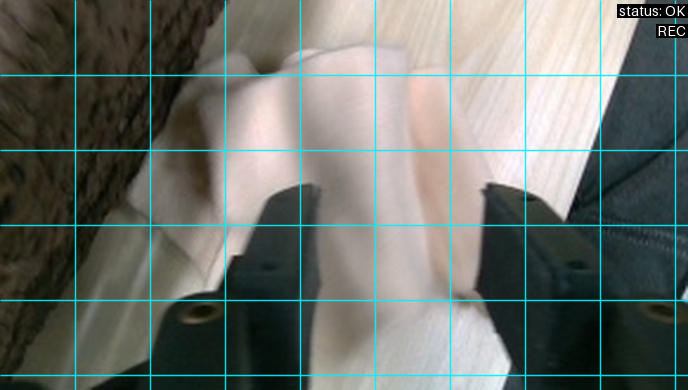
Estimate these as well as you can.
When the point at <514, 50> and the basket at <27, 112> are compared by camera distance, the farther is the point at <514, 50>.
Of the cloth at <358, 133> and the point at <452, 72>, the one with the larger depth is the point at <452, 72>.
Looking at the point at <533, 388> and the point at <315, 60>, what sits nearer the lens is the point at <533, 388>.
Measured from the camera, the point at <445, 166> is 0.19 m away.
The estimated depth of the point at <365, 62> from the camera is 0.17 m.
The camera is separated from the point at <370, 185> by 0.18 m.
